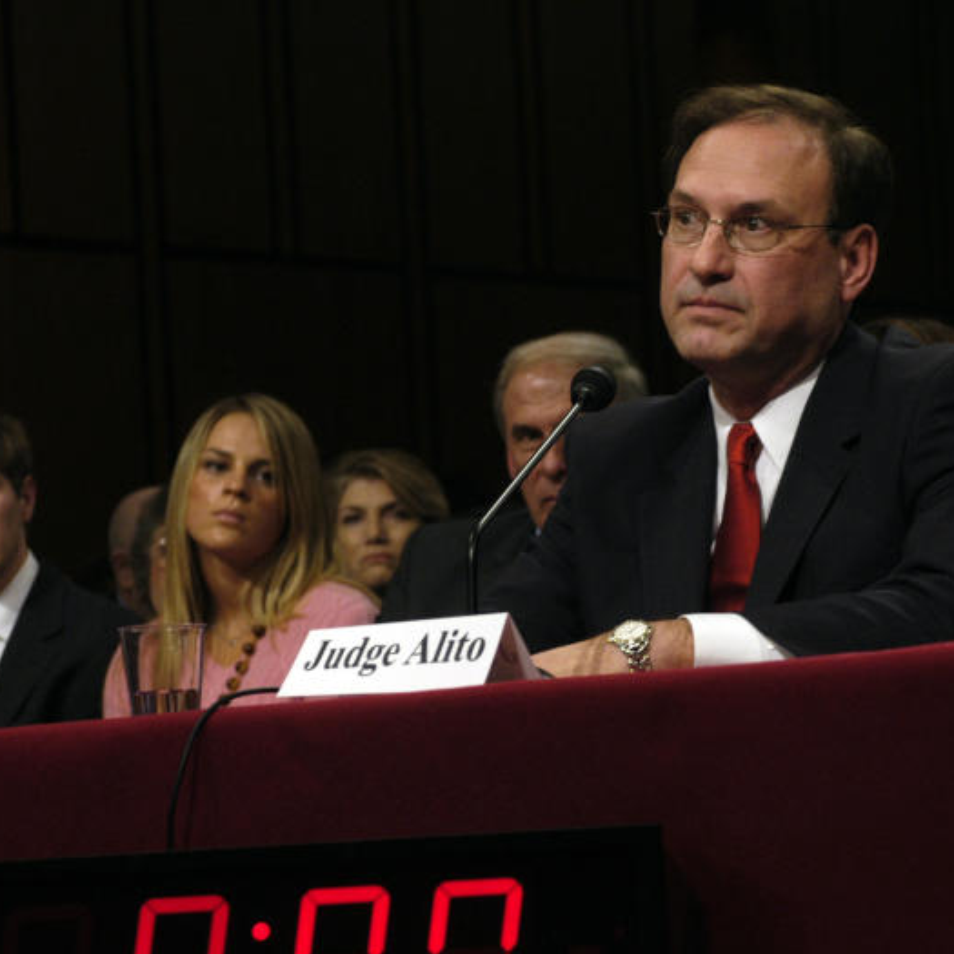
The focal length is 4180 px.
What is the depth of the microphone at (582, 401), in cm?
418.4
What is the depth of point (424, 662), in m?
3.189
